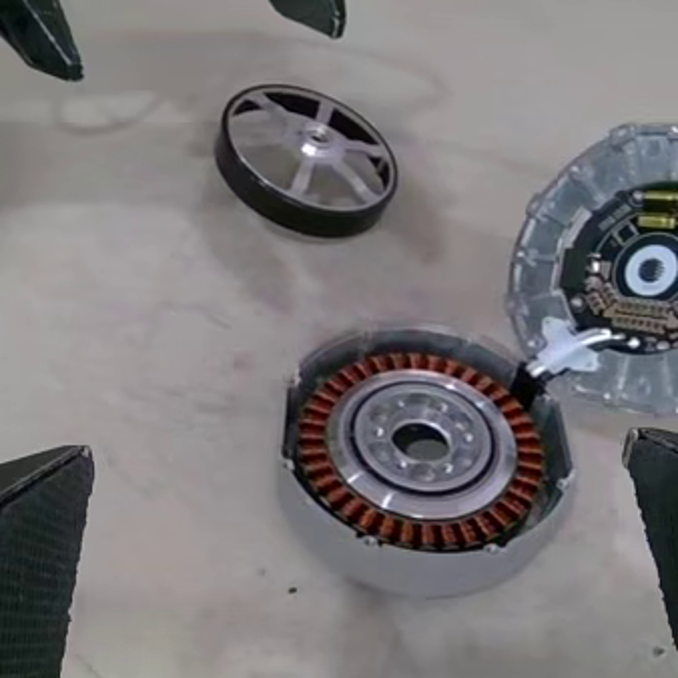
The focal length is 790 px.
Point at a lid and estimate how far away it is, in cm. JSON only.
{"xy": [666, 263], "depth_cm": 24.1}
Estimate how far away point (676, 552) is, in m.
0.092
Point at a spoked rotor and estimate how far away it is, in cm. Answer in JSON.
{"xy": [305, 157], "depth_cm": 34.3}
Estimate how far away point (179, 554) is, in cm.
24.5
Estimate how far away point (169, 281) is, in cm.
32.3
